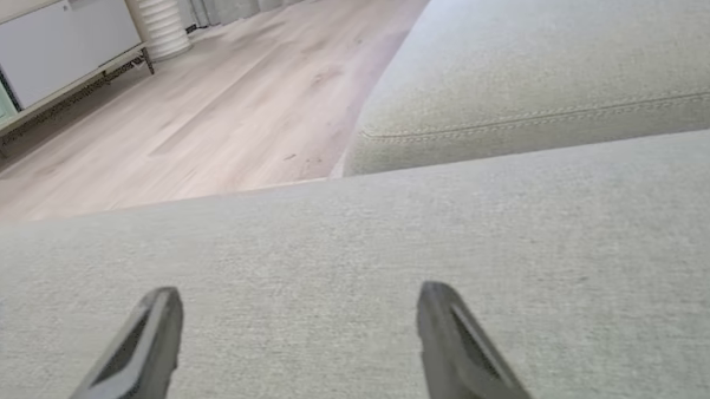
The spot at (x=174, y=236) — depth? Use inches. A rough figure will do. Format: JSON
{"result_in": 14}
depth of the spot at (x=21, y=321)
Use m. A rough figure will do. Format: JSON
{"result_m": 0.30}
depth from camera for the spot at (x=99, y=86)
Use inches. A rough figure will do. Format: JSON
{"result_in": 122}
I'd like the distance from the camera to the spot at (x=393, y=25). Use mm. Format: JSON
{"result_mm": 2421}
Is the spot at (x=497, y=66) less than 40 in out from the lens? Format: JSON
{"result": true}
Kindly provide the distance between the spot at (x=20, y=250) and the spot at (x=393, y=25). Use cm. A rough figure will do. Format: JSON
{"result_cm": 217}
